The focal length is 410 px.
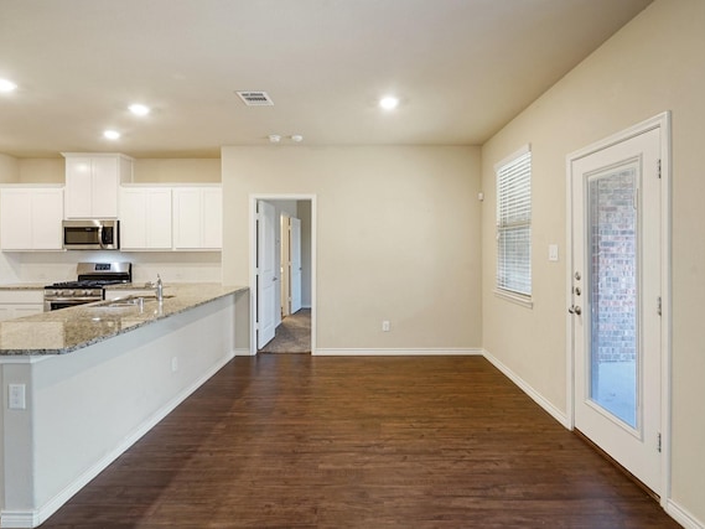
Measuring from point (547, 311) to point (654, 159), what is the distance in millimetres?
1588

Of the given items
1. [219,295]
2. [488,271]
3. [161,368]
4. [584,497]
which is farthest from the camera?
[488,271]

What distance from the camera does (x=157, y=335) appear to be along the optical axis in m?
3.22

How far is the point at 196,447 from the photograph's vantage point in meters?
2.78

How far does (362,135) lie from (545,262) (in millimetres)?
2463

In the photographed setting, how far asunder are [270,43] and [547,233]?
8.53ft

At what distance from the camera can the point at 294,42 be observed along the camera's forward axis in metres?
2.63

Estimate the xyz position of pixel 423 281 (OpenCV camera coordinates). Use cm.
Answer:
(90, 22, 520)

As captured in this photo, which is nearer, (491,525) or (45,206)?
(491,525)

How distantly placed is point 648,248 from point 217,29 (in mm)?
2790

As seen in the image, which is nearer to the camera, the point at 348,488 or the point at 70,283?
the point at 348,488

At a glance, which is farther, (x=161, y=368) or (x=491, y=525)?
(x=161, y=368)

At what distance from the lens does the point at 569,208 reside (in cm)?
305

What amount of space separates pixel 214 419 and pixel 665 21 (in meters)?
3.86

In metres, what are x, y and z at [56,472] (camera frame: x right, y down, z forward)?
(-1.55, 1.09, 2.14)

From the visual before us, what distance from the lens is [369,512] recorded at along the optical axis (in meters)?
2.10

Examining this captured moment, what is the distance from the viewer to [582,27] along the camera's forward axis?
2.45 m

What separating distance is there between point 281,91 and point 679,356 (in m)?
3.24

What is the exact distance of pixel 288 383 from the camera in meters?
4.12

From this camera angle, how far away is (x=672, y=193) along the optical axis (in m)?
2.05

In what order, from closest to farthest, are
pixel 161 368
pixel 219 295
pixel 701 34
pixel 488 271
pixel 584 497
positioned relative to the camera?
pixel 701 34
pixel 584 497
pixel 161 368
pixel 219 295
pixel 488 271

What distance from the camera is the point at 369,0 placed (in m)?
2.20

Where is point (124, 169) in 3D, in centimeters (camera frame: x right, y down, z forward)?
(-308, -129, 552)
